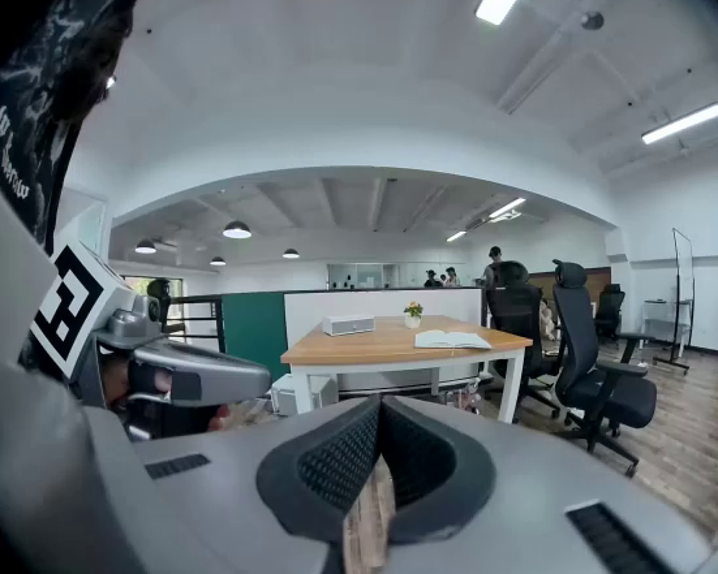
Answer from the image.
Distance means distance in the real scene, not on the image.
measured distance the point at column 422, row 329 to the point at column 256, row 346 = 1.49 metres
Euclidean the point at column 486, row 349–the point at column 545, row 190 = 2.64 metres
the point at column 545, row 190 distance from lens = 1.74 metres
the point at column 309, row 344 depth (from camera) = 0.80 metres
